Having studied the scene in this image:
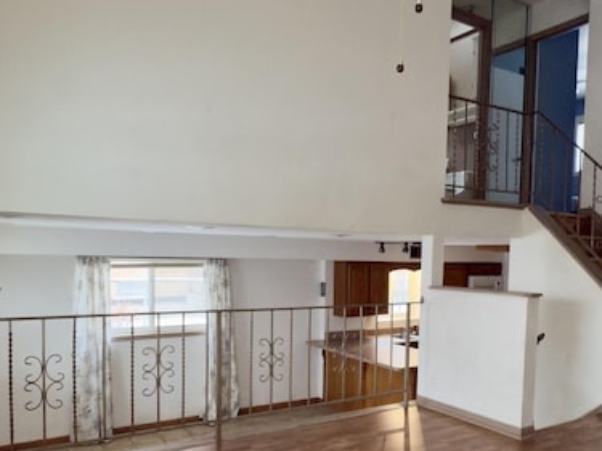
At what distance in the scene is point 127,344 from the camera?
7.70 metres

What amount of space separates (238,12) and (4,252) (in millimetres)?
3658

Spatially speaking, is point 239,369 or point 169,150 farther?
point 239,369

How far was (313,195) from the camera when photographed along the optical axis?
4.20m

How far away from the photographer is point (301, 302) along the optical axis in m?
8.64

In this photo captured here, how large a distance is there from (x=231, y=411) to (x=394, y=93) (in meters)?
5.44

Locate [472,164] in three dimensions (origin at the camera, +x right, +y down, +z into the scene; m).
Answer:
(2.28, -0.79, 7.19)

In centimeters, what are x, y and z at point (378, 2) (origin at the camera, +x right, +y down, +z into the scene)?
(63, -173, 450)

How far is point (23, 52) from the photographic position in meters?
3.35

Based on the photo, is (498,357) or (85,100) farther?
(498,357)

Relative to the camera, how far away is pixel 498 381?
412 centimetres

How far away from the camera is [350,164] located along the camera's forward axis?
4.36m

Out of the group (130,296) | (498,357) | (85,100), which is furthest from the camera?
(130,296)

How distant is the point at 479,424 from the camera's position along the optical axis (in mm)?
4201

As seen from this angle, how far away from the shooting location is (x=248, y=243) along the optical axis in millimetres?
7345

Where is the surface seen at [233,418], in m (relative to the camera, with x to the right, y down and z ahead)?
(-0.92, 2.69, 7.55)

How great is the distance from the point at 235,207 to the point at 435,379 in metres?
2.35

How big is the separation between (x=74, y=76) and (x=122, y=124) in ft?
1.16

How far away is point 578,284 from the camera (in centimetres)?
474

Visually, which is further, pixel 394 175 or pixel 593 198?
pixel 593 198

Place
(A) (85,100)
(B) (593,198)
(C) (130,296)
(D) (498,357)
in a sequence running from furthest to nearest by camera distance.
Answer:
(C) (130,296) → (B) (593,198) → (D) (498,357) → (A) (85,100)

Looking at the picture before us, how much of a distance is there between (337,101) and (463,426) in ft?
9.01

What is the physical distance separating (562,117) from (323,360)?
493 centimetres
